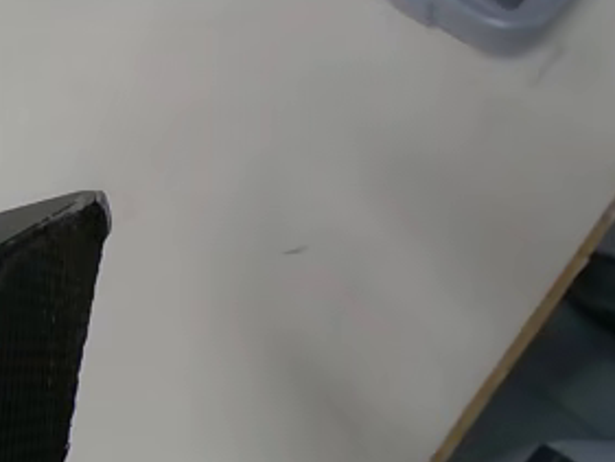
Identify whichever of the spot at x=75, y=312 and the spot at x=416, y=154 lies farther from the camera. Answer in a sentence.
The spot at x=416, y=154 is deeper.
Check if the spot at x=248, y=128 is closer to camera than the spot at x=73, y=307. (Y/N)
N
From where this photo was taken, how far away is the spot at x=486, y=362? No need to be exact. Answer in a sentence.
I'd estimate 19 cm.
What's the distance to the spot at x=327, y=460 from the camera position? No need to be exact. Answer in a sentence.
I'd estimate 19 cm.
